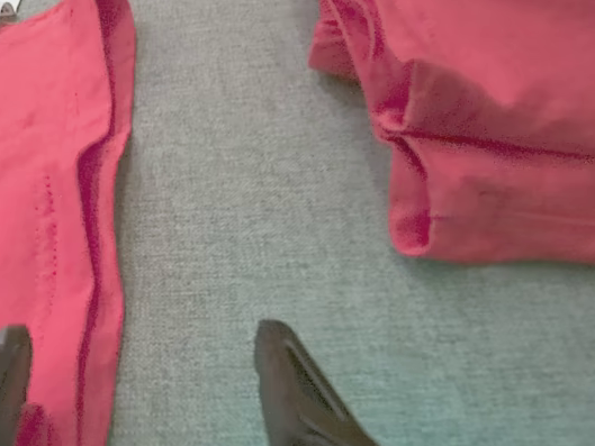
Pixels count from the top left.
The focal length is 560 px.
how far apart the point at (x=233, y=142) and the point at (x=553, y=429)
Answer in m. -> 0.106 meters
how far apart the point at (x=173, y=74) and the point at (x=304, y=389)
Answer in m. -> 0.135 meters
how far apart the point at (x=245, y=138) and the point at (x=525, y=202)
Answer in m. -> 0.074 meters
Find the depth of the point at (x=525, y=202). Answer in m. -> 0.138 meters
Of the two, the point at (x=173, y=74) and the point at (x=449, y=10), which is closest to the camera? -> The point at (x=449, y=10)
